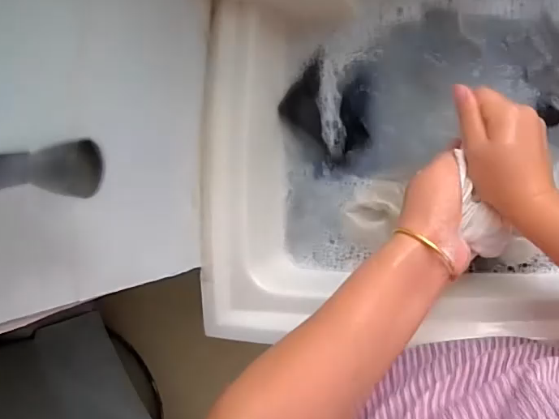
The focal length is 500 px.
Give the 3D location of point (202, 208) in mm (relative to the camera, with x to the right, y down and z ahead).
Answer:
(-88, -1, 562)

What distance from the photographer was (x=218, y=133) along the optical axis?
0.55 m

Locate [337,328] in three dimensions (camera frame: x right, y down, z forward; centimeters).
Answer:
(4.2, 9.1, 37.4)

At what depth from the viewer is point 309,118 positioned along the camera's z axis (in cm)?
60.2

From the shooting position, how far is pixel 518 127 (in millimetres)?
385

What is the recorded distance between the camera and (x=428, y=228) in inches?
15.08

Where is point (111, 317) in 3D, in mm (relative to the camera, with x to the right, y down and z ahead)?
(-628, 387, 1725)

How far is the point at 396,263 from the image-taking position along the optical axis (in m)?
0.38

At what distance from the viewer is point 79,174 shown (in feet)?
0.87

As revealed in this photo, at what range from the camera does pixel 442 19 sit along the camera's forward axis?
21.10 inches

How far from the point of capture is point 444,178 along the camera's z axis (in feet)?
1.31

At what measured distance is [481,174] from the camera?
0.40 m
